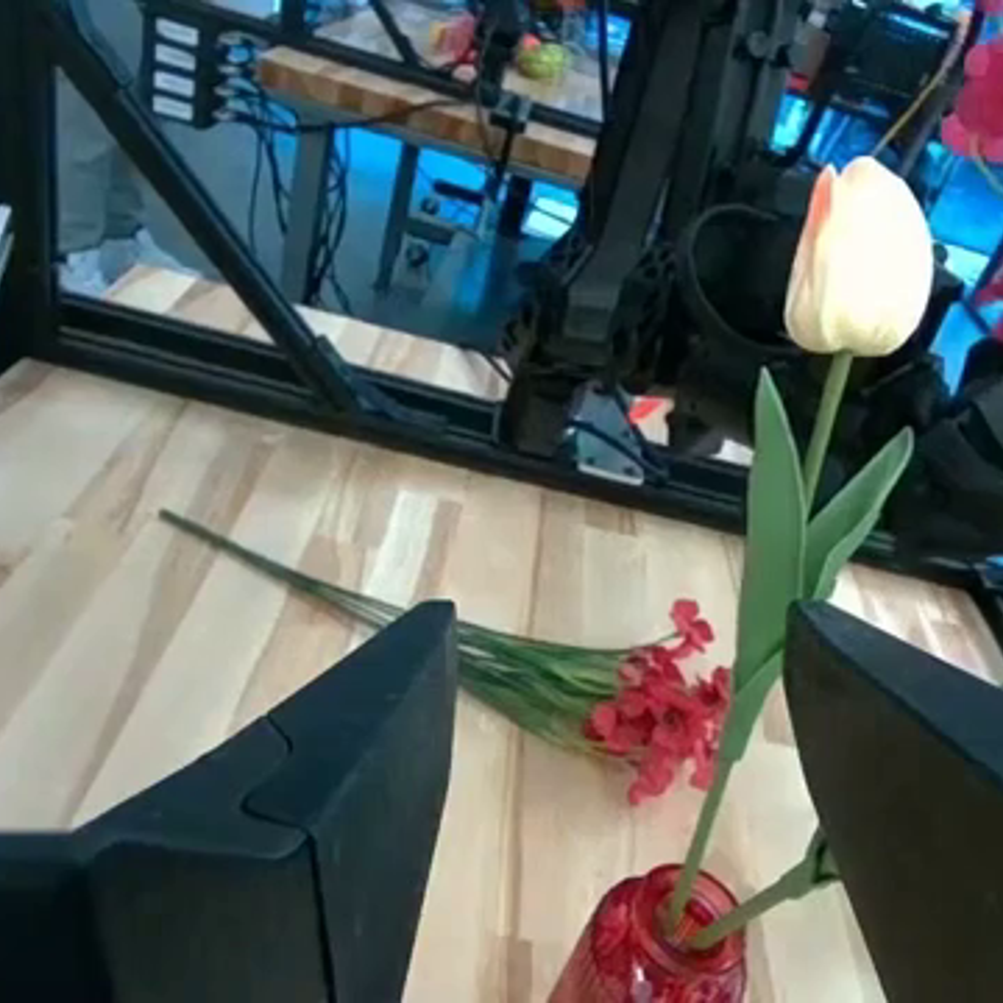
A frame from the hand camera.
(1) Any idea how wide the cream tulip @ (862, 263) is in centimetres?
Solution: 3.3
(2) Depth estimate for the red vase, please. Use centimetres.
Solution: 26.6
